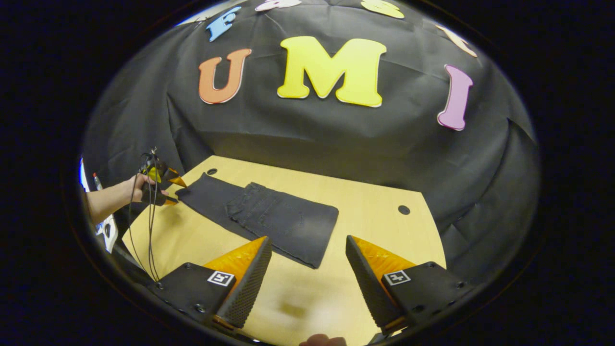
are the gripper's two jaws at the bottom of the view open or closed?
They're open, with a wide gap between them.

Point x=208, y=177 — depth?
61.2 cm

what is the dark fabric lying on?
the light wooden table

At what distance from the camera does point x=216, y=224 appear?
40.7 cm

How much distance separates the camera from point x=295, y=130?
55.2 cm

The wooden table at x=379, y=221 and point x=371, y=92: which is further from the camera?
the wooden table at x=379, y=221

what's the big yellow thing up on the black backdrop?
It's a large yellow letter M.

